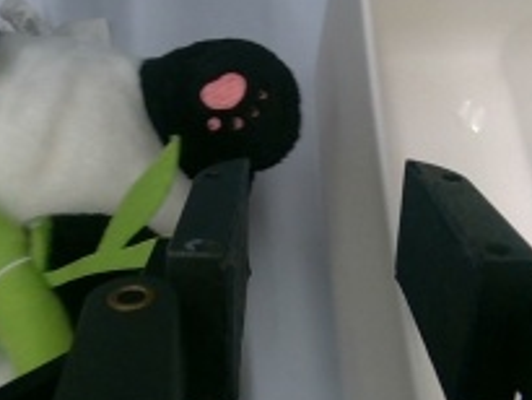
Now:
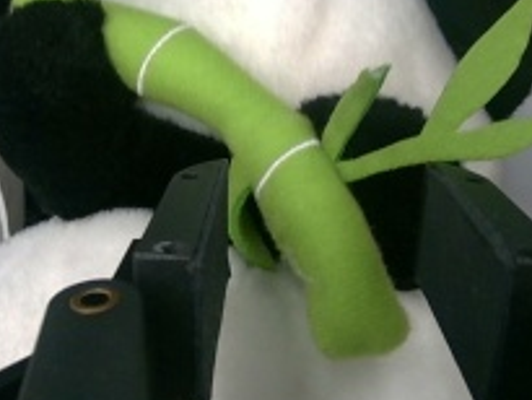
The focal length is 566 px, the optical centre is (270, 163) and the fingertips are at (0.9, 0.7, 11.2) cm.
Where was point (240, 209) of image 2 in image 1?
out of view
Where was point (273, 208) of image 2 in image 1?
out of view
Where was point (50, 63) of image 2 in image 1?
out of view
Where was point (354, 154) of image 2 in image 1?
[55, 267]
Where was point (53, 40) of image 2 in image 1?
out of view
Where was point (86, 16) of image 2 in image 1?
out of view
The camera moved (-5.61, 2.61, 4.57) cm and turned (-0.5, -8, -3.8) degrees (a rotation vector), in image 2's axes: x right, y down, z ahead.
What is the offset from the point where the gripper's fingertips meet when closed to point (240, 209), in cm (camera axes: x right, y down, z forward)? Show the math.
Match in image 1: out of view, so can't triangulate
Depth by eye ≈ 11.0 cm
Right of the camera = (x - centre x) · depth / focal length = (240 - 270) · 11.0 / 566 = -0.6 cm
Down from the camera = (y - centre y) · depth / focal length = (209 - 163) · 11.0 / 566 = 0.9 cm
Offset = (right, down, depth) - fingertips = (-0.6, 0.9, 11.0) - (0.9, 0.7, 11.2) = (-1.5, 0.2, -0.2) cm
Between the fingers? yes
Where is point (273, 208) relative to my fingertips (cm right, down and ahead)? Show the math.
Match in image 1: out of view, so can't triangulate
Depth by eye ≈ 11.5 cm
Right of the camera = (x - centre x) · depth / focal length = (273 - 270) · 11.5 / 566 = 0.1 cm
Down from the camera = (y - centre y) · depth / focal length = (208 - 163) · 11.5 / 566 = 0.9 cm
Offset = (right, down, depth) - fingertips = (0.1, 0.9, 11.5) - (0.9, 0.7, 11.2) = (-0.8, 0.2, 0.3) cm
Between the fingers? yes
